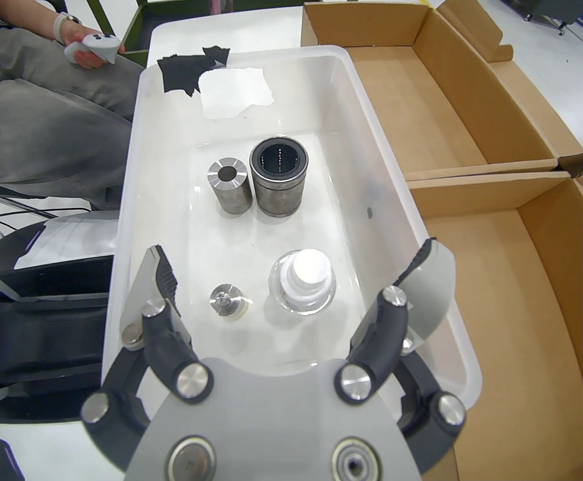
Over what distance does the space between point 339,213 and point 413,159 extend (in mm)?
132

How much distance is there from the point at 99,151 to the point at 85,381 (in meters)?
0.501

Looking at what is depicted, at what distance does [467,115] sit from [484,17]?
0.236m

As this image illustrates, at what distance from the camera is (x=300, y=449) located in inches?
1.81

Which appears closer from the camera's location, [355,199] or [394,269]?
[394,269]

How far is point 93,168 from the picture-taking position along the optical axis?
0.404 m

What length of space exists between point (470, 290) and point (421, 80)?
329mm

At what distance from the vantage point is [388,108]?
30.9cm

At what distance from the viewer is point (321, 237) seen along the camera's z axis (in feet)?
0.791

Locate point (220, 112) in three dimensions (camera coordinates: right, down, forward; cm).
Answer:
(-7.4, -13.7, 24.8)

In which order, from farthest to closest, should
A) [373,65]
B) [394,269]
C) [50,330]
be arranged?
[50,330], [373,65], [394,269]

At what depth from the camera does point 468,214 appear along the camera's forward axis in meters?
0.245

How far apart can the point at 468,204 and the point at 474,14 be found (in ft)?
1.259

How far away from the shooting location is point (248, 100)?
0.240 meters

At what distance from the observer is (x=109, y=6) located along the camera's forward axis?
1.645 m

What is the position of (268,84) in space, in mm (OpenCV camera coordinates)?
(-17, -156, 226)

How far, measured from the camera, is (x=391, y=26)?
336mm

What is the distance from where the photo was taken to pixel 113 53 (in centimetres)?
40.9

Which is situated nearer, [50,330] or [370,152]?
[370,152]

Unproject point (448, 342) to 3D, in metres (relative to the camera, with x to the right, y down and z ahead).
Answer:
(0.092, 0.062, 0.115)

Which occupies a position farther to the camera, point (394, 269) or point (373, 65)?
point (373, 65)

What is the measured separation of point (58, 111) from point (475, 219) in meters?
0.678

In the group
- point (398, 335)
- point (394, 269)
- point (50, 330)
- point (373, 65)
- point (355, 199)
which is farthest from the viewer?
point (50, 330)
